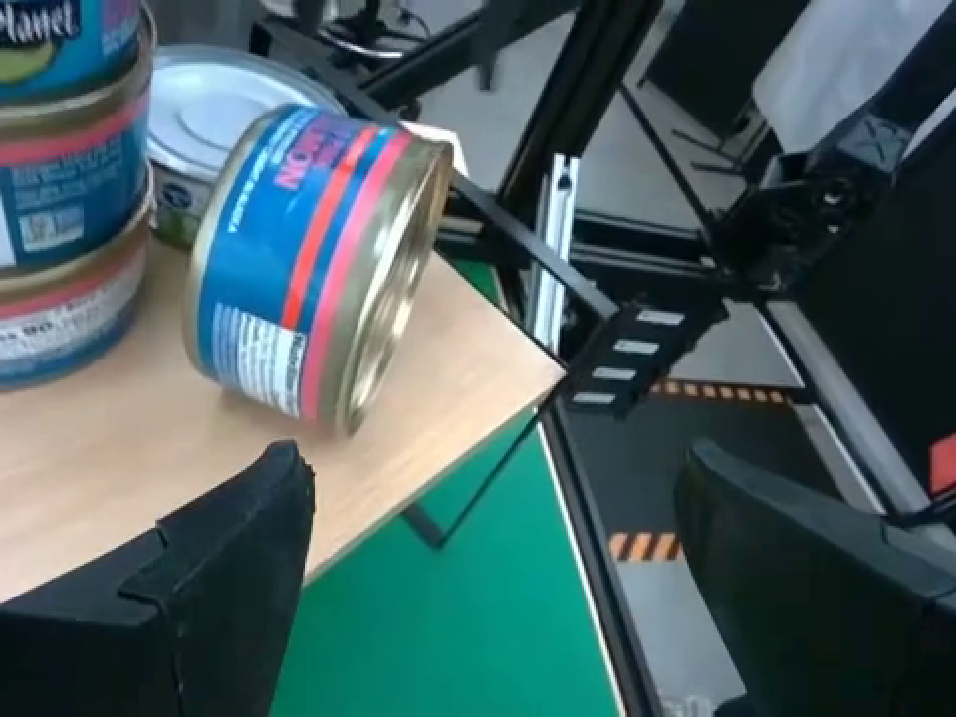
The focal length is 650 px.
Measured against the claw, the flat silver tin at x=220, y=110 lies left.
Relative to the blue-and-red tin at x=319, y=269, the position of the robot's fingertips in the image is lower.
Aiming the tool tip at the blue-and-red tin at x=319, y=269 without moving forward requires 1.4 in to the left and 1.0 in up.
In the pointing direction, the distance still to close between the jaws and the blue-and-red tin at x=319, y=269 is 1.9 in.
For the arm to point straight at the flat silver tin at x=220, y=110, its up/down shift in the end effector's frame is 2.5 in up.
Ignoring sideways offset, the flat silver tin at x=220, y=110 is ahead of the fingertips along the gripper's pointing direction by 6.0 in.
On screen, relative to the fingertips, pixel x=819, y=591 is lower.
